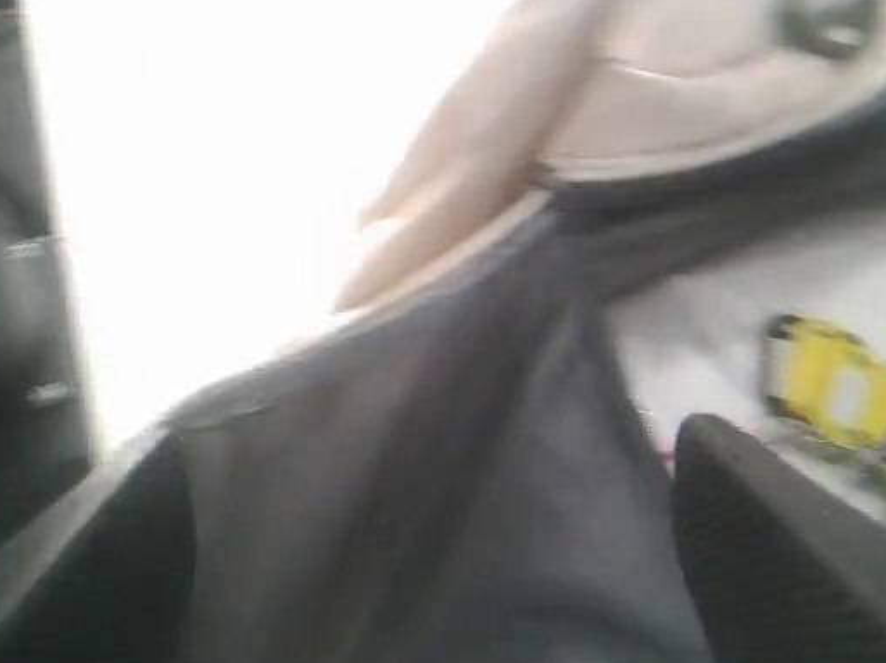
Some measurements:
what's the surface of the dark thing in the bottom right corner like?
it has a row of fine ridges across it.

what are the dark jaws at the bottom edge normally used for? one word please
gripping

How far should I advance the hand so its fingertips are level with the spot seen at <841, 377>?
21 centimeters ahead.

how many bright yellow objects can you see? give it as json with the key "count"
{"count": 1}

sideways offset the spot seen at <841, 377> vs gripper
Just about 18 centimeters to the right.

